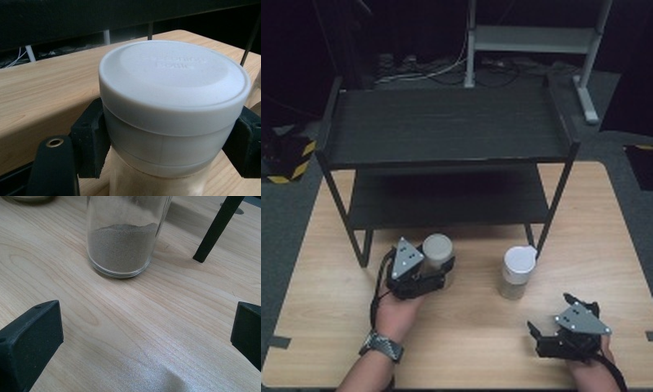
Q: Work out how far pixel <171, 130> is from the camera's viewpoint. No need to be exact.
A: 56 mm
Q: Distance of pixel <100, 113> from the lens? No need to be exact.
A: 80 mm
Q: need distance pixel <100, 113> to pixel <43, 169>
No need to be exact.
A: 31 mm
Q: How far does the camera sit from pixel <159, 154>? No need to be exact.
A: 63 mm
